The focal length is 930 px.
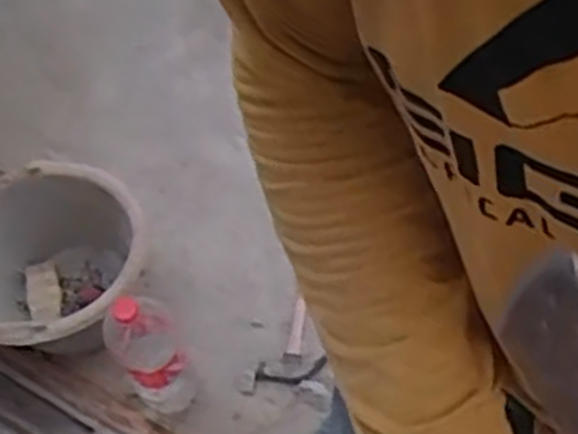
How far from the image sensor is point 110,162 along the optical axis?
5.128 ft

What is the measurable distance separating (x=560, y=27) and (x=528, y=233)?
0.381ft

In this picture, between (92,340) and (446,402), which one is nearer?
(446,402)

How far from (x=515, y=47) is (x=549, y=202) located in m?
0.078

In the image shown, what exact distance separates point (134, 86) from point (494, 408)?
49.21 inches

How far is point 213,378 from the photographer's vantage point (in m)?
1.351

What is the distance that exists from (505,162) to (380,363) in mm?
161

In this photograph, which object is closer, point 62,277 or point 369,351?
point 369,351

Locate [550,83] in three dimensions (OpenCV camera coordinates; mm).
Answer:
(80, -41, 279)

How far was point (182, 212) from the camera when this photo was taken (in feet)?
4.936

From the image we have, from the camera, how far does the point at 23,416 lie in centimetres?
133.4

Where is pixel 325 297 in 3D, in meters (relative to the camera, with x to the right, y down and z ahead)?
(0.019, 0.040, 0.469)

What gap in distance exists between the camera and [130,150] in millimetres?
1555

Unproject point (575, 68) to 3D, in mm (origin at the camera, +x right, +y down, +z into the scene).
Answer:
(85, -44, 269)

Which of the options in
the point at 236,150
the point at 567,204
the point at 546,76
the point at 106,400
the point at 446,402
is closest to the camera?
the point at 546,76

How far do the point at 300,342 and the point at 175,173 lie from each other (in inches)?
14.05

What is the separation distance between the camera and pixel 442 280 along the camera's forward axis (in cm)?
45.5

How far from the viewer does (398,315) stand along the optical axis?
1.482 ft

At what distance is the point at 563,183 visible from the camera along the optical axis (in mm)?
320

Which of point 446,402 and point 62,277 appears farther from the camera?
point 62,277

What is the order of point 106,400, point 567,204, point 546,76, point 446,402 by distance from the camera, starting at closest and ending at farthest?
point 546,76
point 567,204
point 446,402
point 106,400

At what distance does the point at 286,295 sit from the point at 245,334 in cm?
8.8

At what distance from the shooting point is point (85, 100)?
163.7 centimetres
